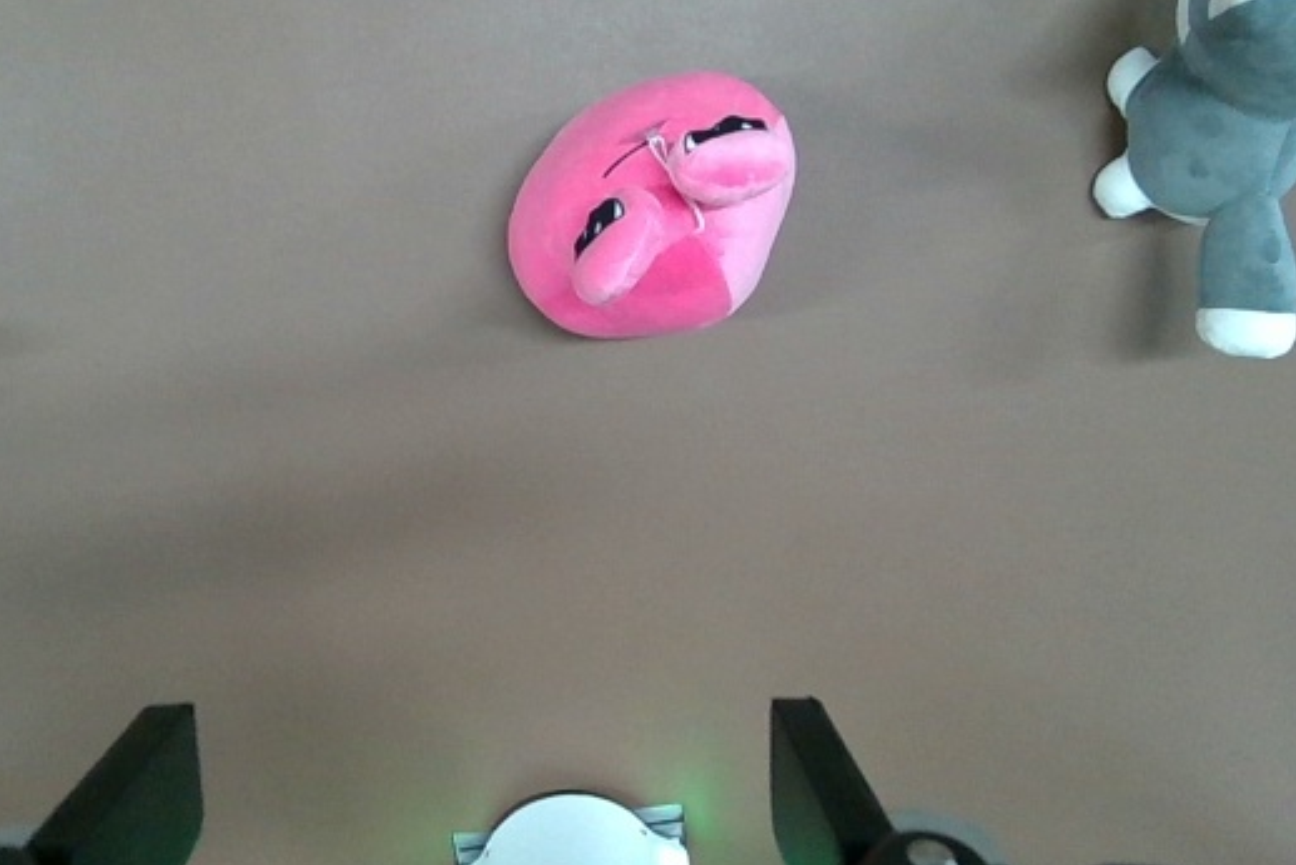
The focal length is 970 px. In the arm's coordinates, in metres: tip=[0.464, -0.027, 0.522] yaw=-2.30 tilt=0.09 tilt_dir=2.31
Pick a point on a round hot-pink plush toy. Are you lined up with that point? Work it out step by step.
Round hot-pink plush toy: at (648, 214)
Spot straight below the gripper: (532, 307)
Gap right in the picture ≈ 0.061 m
Gap up in the picture ≈ 0.064 m
Picture right, in the arm's axes = (cos(yaw), sin(yaw)) = (cos(-2.30), sin(-2.30)) = (-0.666, -0.746)
Picture up, in the arm's axes = (-sin(yaw), cos(yaw)) = (0.746, -0.666)
Move = gap right * picture right + gap up * picture up = 0.061 * (-0.666, -0.746) + 0.064 * (0.746, -0.666) = (0.007, -0.088) m
Goal = tip + move = (0.464, -0.027) + (0.007, -0.088) = (0.471, -0.115) m
Distance to move = sqrt(0.007^2 + (-0.088)^2) = 0.088 m
Lined up (within 0.02 m)? 0.088 >= 0.02, so no
